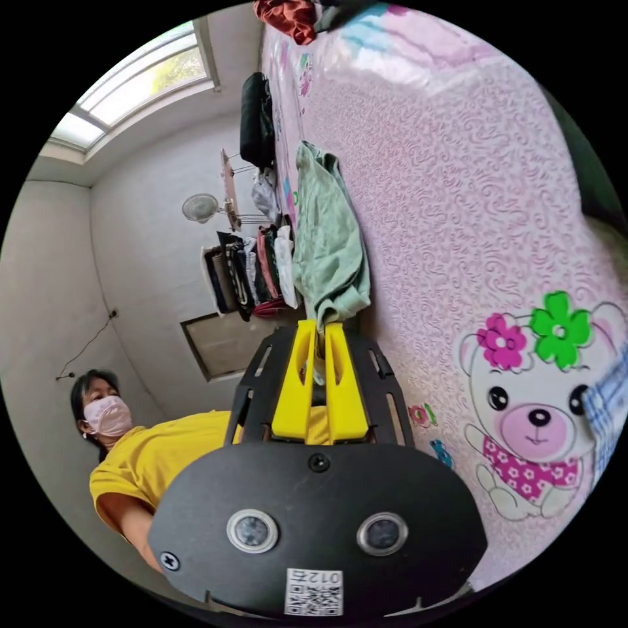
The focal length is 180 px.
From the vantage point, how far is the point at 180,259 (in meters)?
2.037

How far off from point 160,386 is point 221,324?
73.66 inches

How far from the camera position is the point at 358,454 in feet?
0.150

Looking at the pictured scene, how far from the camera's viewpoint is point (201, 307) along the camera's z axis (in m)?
2.353

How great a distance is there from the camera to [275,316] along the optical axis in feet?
8.744

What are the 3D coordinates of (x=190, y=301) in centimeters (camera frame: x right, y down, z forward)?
(-172.8, -25.7, 228.4)

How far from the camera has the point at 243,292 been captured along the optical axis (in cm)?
120.7

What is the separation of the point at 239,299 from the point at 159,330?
2.180m

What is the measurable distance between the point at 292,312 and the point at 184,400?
269.4 centimetres

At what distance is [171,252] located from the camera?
77.68 inches

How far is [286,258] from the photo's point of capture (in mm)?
870

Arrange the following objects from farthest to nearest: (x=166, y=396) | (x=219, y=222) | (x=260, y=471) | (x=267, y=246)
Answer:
(x=166, y=396), (x=219, y=222), (x=267, y=246), (x=260, y=471)

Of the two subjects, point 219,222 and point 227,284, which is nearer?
point 227,284

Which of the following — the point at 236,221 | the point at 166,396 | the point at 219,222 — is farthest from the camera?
the point at 166,396

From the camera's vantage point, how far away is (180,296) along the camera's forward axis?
2.215 metres

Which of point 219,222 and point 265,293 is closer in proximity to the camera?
point 265,293

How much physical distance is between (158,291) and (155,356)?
1.151 metres

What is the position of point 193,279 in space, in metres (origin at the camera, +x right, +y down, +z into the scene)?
(-1.603, -0.557, 2.181)

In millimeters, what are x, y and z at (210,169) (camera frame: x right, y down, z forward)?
(-1311, -1941, 1684)

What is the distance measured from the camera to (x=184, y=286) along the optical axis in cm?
218.3

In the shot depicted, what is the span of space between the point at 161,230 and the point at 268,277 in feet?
6.745

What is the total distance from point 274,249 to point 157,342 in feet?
8.735

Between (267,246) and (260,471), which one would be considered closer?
(260,471)
